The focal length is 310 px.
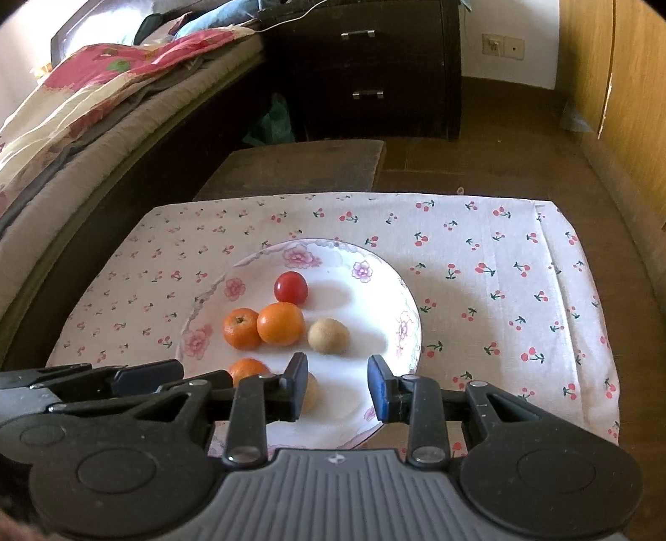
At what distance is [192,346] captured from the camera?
8.99 inches

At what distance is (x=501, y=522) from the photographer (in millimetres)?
32

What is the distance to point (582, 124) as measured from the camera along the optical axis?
2.357ft

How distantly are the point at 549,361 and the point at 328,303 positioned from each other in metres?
0.18

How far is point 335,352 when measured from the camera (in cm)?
21.3

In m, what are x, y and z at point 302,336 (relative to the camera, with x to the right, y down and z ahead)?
(-0.024, 0.050, 0.238)

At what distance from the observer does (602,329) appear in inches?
7.25

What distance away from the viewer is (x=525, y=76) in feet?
2.94

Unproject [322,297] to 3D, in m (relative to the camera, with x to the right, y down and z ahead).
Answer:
(-0.009, 0.022, 0.257)

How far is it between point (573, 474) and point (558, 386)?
0.18 m

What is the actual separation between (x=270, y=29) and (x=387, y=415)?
98.9cm

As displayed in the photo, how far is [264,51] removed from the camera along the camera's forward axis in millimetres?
762

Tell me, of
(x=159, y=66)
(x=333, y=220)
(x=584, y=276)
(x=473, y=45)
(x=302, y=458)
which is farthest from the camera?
(x=473, y=45)

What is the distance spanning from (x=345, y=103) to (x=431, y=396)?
956 millimetres

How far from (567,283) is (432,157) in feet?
2.32

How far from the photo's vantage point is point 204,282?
0.31m

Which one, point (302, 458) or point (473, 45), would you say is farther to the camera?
point (473, 45)

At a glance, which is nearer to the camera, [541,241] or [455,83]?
[541,241]

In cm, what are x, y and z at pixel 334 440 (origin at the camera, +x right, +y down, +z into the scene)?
(0.1, 10.1, 16.8)

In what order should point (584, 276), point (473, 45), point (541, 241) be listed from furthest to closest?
point (473, 45) > point (541, 241) > point (584, 276)

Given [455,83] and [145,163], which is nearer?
[145,163]

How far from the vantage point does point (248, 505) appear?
40 millimetres

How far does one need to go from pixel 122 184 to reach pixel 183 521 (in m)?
0.53
